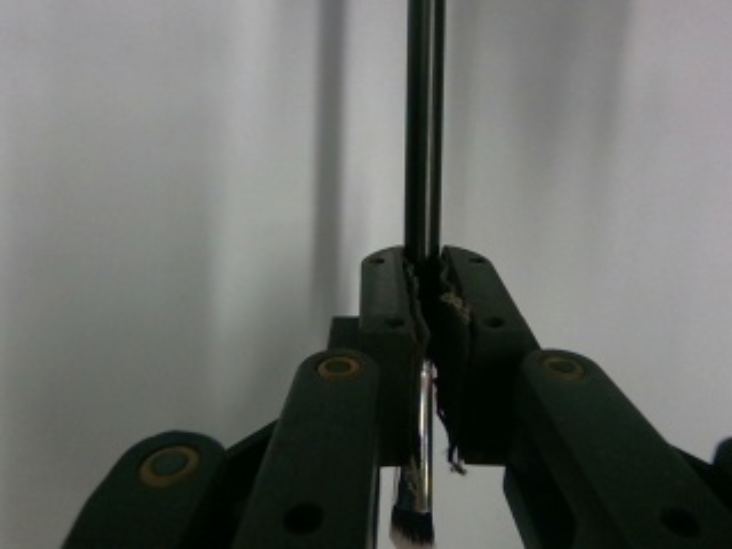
point (94, 184)/the handle at pixel (424, 126) farther from lens:
Point (94, 184)
more remote of point (273, 371) and point (447, 396):
Point (273, 371)
point (177, 268) camera depth:
14.6 centimetres
